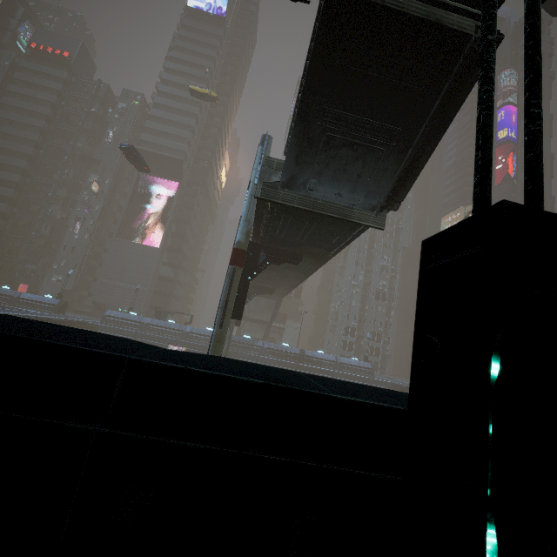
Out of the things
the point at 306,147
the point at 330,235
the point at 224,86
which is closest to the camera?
the point at 306,147

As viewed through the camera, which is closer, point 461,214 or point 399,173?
point 399,173

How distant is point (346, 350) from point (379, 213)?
167 ft

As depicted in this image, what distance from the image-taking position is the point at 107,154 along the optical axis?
57750mm

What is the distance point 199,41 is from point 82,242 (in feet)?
164

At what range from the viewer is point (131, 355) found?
171 centimetres

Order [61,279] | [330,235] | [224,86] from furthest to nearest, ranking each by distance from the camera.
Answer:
[224,86], [61,279], [330,235]

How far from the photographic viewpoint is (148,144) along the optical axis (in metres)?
54.8

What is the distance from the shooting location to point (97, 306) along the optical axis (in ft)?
168

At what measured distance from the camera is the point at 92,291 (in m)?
53.6

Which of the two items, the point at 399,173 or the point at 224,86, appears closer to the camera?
the point at 399,173

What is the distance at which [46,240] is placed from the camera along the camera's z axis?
54.4m

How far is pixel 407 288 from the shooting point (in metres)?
77.1

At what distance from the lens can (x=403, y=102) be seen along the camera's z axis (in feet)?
29.1

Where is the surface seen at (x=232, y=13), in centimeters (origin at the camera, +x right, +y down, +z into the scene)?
(-1100, -6381, 6706)

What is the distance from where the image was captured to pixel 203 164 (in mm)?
62406

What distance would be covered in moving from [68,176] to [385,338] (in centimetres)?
7408

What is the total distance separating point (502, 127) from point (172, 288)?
9559 cm

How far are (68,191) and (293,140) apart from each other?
63.3 metres

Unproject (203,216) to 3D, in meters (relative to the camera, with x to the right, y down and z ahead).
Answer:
(-20.71, -17.12, 76.62)

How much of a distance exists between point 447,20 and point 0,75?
8515 centimetres

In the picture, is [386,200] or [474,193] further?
[386,200]

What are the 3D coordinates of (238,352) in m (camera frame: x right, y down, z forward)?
(-6.04, 10.98, 41.56)
